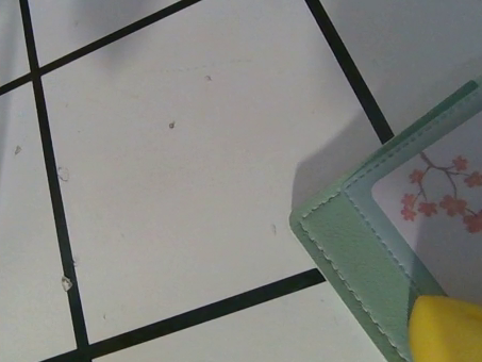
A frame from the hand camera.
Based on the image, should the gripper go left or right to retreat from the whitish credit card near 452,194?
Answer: Left.
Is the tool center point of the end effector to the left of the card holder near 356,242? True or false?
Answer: True.
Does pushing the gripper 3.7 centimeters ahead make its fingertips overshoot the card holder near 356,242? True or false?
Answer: True.
